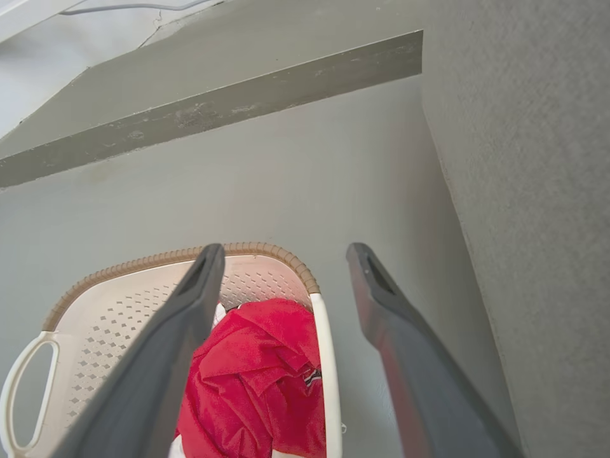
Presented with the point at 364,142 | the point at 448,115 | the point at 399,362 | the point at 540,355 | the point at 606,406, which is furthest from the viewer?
the point at 364,142

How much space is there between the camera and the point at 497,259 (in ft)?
0.648

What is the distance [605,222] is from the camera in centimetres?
11.3

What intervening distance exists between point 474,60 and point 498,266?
4.89 inches

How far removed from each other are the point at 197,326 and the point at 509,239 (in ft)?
0.556

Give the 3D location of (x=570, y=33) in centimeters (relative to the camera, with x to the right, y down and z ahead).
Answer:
(10.2, -7.5, 12.3)

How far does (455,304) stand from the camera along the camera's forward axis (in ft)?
1.077

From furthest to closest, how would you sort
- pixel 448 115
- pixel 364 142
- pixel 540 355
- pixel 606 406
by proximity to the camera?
pixel 364 142 → pixel 448 115 → pixel 540 355 → pixel 606 406

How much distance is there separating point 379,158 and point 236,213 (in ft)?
0.711

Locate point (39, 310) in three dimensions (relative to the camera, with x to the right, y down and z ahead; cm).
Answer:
(-43.1, 13.3, 45.6)

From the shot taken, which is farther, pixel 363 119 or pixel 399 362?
pixel 363 119

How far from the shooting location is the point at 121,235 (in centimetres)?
49.1

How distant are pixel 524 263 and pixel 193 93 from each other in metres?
0.513

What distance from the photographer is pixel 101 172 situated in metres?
0.582

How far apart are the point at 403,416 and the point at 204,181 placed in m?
0.489

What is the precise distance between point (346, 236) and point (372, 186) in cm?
8.1

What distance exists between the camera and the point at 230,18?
595mm

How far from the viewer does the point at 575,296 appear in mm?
130

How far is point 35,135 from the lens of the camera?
0.582m

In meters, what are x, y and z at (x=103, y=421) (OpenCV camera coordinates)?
(-0.035, 0.034, 0.050)

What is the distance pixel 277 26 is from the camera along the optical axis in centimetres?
53.7

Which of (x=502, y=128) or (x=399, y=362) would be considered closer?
(x=399, y=362)

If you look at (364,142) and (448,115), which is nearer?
(448,115)
